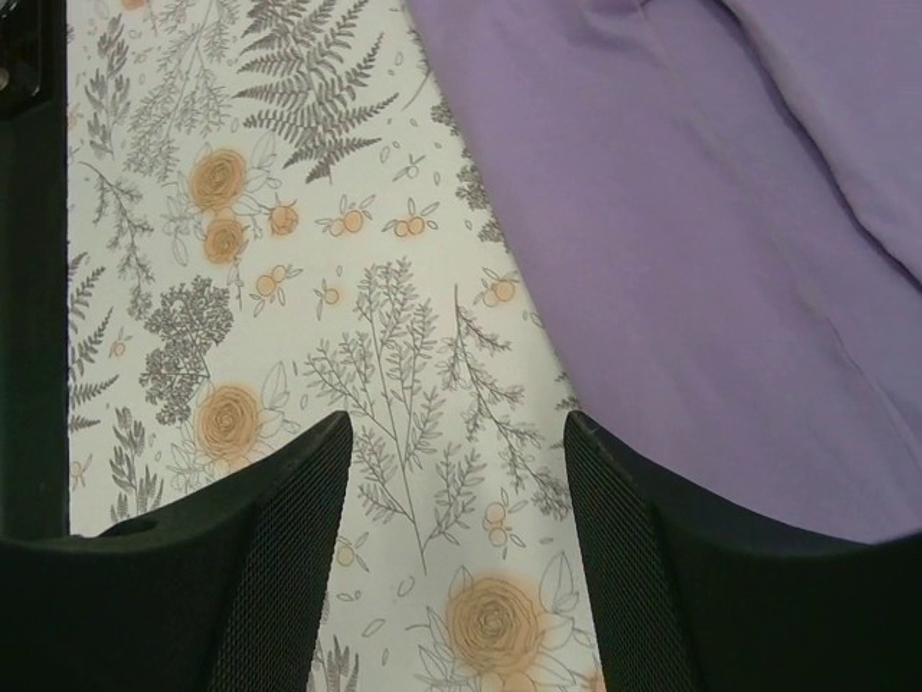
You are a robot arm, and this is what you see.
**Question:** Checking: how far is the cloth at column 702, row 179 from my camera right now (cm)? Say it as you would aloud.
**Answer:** Twenty-six centimetres.

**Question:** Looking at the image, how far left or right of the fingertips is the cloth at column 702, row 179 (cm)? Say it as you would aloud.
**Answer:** Eleven centimetres right.

